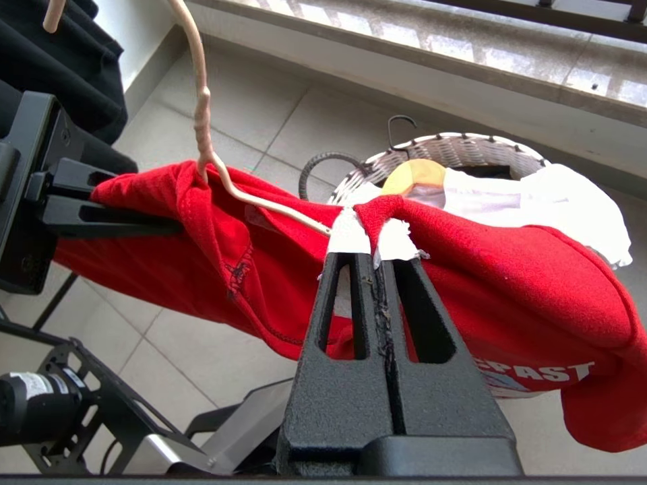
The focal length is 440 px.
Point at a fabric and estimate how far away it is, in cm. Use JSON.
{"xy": [552, 199], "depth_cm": 55.3}
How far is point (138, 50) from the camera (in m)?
1.441
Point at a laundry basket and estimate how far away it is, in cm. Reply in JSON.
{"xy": [459, 150], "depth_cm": 68.0}
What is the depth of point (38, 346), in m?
1.330
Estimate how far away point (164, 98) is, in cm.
150.6
